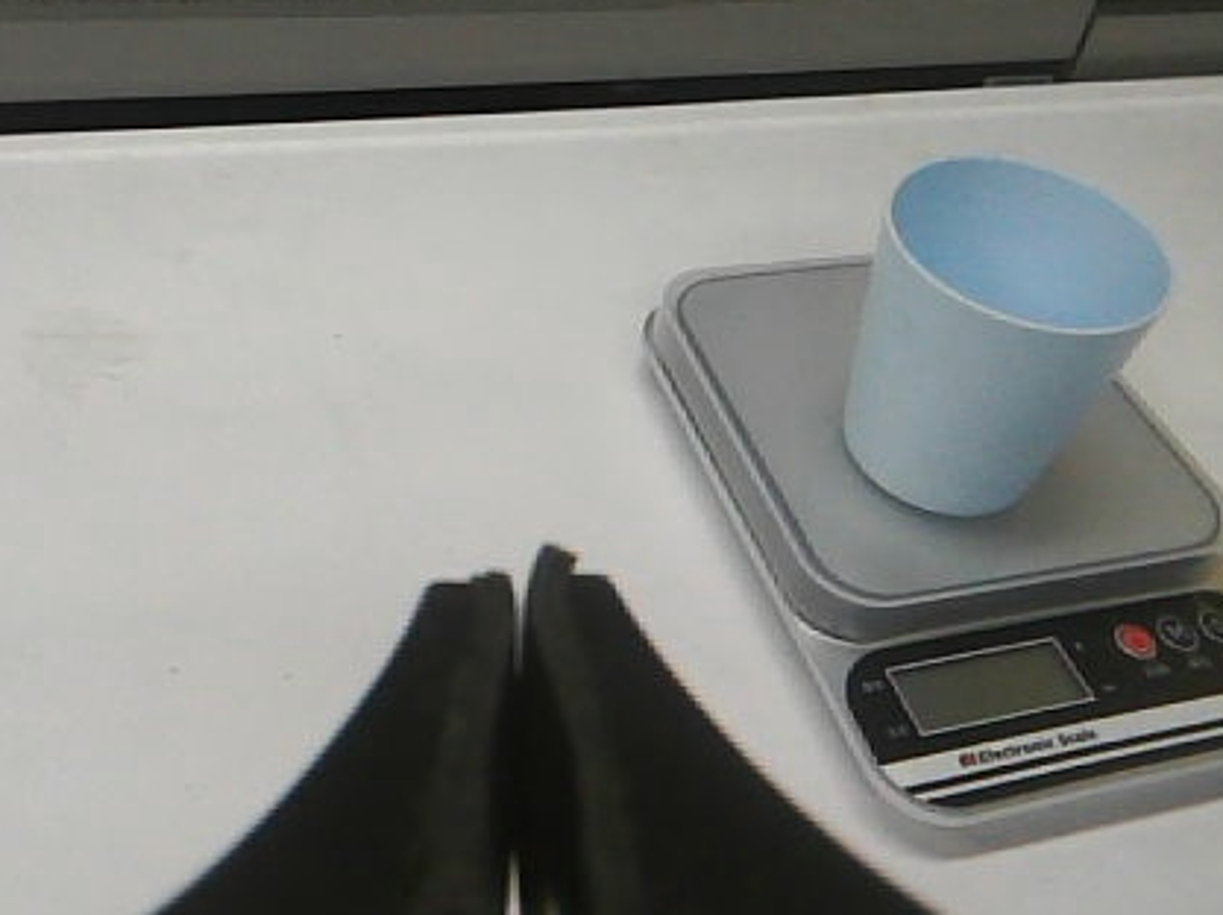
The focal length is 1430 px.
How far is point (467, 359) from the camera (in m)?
0.501
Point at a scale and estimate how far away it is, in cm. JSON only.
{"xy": [1071, 646], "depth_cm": 40.5}
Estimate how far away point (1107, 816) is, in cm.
38.9
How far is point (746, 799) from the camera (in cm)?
8.2
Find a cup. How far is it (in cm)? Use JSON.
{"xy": [1019, 285], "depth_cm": 42.1}
